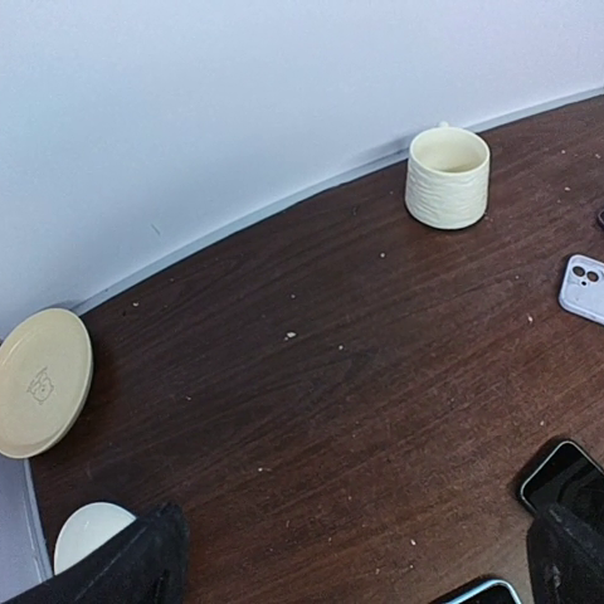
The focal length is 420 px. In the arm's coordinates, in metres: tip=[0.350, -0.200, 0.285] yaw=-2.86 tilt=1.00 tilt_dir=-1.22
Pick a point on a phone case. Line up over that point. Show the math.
Phone case: at (599, 292)
Going straight down, the gripper lands at: (393, 552)
Gap right in the picture ~ 0.242 m
Gap up in the picture ~ 0.247 m
Picture right, in the arm's axes = (cos(yaw), sin(yaw)) = (cos(-2.86), sin(-2.86)) = (-0.961, -0.278)
Picture up, in the arm's axes = (-sin(yaw), cos(yaw)) = (0.278, -0.961)
Move = gap right * picture right + gap up * picture up = 0.242 * (-0.961, -0.278) + 0.247 * (0.278, -0.961) = (-0.164, -0.305) m
New position = tip + move = (0.350, -0.200) + (-0.164, -0.305) = (0.186, -0.505) m
Length of the move = sqrt((-0.164)**2 + (-0.305)**2) = 0.346 m
Already lined up (within 0.02 m)? 0.346 >= 0.02, so no
